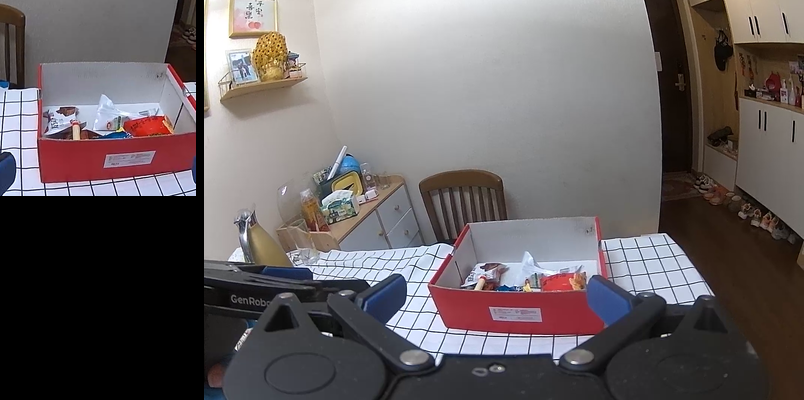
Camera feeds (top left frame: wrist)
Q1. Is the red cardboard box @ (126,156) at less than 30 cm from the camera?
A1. No

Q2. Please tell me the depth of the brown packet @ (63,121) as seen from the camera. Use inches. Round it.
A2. Estimated at 20 in.

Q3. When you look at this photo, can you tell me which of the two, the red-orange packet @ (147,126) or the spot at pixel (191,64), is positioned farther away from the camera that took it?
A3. The spot at pixel (191,64) is more distant.

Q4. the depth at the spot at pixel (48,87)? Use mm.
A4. The depth is 566 mm.

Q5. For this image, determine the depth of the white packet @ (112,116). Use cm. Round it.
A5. Roughly 54 cm from the viewpoint.

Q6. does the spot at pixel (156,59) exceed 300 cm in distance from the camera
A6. No

